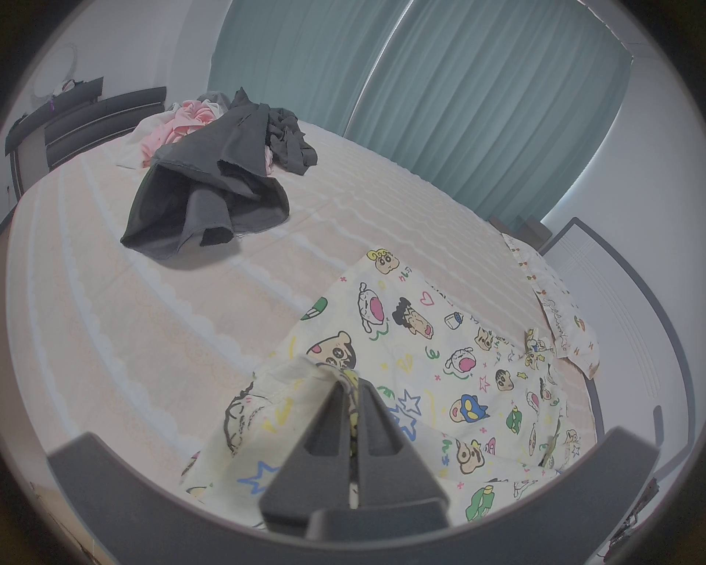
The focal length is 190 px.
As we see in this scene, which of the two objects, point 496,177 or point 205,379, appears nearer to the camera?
point 205,379

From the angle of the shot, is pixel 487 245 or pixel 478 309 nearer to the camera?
pixel 478 309

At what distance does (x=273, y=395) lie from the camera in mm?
111

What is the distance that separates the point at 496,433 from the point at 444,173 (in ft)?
4.958

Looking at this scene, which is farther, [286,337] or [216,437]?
[286,337]

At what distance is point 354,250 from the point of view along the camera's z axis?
0.278 metres

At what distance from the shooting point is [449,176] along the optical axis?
1193 millimetres

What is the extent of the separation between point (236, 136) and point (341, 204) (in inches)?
8.96

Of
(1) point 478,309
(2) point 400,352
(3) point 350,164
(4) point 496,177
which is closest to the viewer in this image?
(2) point 400,352

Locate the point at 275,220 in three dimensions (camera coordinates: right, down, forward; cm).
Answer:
(-10.8, -8.9, 25.2)

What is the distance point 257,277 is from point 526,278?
943mm

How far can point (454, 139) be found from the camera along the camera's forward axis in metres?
1.016

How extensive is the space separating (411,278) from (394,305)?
6.4 cm

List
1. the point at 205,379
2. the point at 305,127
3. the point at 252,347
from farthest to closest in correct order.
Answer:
the point at 305,127, the point at 252,347, the point at 205,379

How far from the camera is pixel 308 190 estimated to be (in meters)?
0.354

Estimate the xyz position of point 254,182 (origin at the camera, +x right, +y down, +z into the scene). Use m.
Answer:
(-0.139, -0.142, 0.235)

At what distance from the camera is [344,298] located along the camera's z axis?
0.684 feet

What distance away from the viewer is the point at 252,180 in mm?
232

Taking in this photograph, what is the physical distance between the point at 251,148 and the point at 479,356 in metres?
0.486

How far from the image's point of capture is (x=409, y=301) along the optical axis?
249 millimetres

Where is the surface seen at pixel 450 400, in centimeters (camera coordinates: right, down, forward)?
(10.8, 12.9, 17.3)

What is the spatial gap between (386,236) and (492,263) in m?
0.435

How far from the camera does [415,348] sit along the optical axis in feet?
0.676
